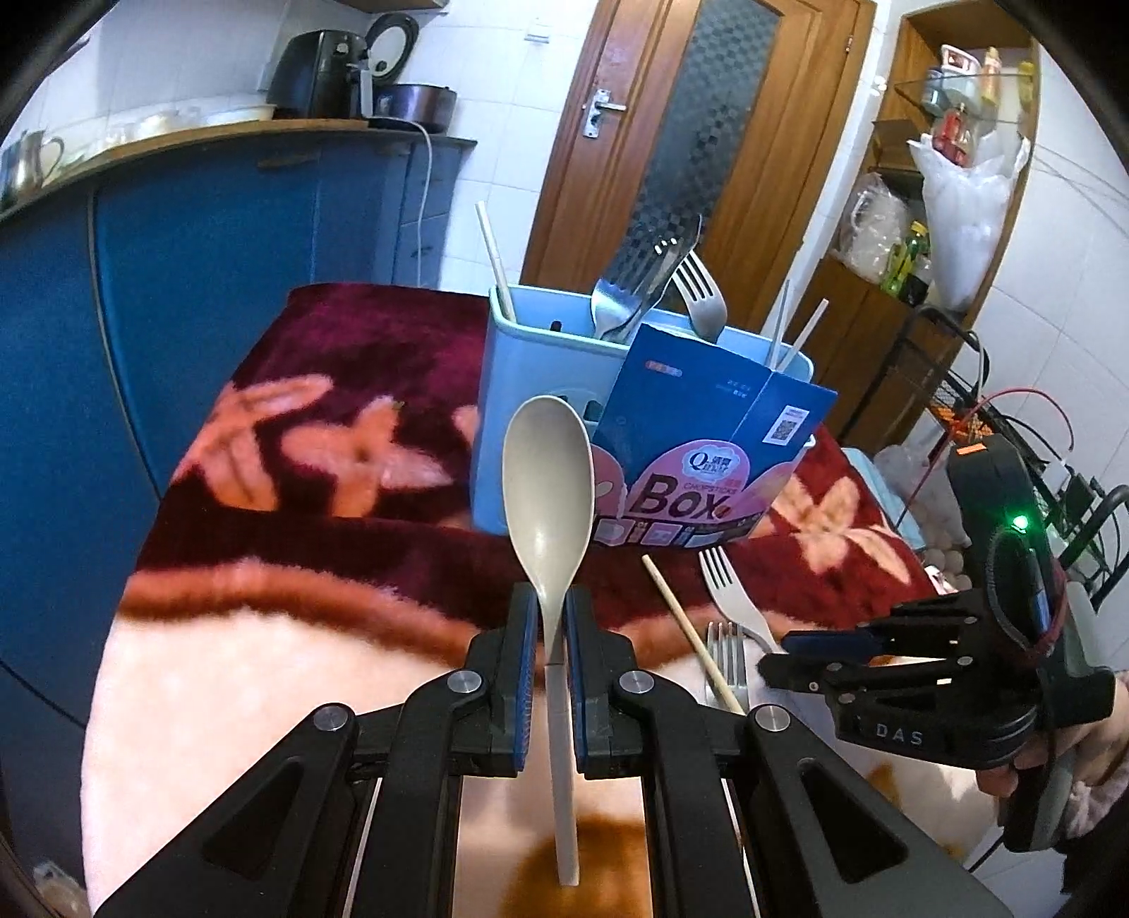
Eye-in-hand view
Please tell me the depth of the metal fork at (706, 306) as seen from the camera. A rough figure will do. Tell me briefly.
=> 0.22 metres, roughly.
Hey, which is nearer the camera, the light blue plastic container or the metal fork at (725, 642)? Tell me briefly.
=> It looks like the light blue plastic container is nearer.
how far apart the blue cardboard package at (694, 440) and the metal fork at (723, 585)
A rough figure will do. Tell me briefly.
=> Close to 0.09 metres.
